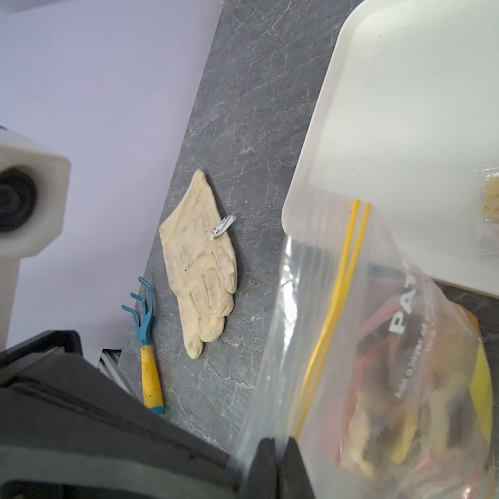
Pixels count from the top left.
To centre the yellow handle located at (x=149, y=367) in the shot, which way should the camera pan, right or left? left
If the robot must leave behind whichever item appears nearer the bottom of the photo, which of the beige fabric glove located at (x=200, y=260) or the yellow handle located at (x=149, y=367) does it take? the beige fabric glove
Scanning the photo from top to bottom, do you reach the yellow handle located at (x=149, y=367) before the beige fabric glove located at (x=200, y=260)? no
Where should a highlight box go to cover the yellow handle located at (x=149, y=367), right or left? left
